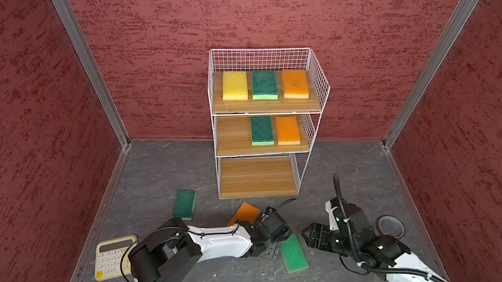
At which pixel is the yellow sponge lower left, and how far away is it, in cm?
(234, 82), 77.9 cm
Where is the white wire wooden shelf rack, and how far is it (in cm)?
(268, 104), 75.1 cm
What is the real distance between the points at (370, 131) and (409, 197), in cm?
32.4
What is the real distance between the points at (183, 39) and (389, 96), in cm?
80.4
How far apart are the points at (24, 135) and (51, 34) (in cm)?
32.1
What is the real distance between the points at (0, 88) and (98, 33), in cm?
38.4
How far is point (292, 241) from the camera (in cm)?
92.5
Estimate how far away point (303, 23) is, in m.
0.861
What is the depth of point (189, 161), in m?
1.167
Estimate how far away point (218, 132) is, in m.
0.935
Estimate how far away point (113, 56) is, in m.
0.966
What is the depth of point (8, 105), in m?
0.658
